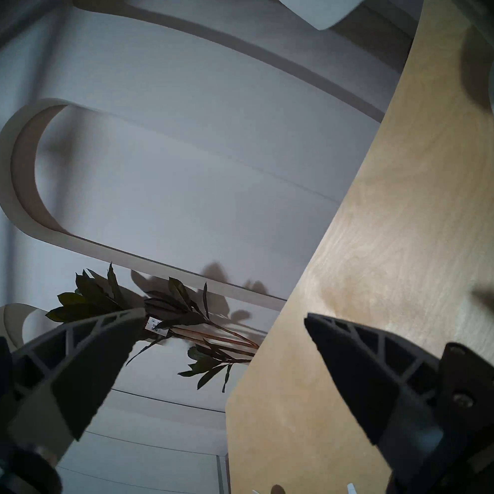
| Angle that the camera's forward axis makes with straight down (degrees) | 73 |
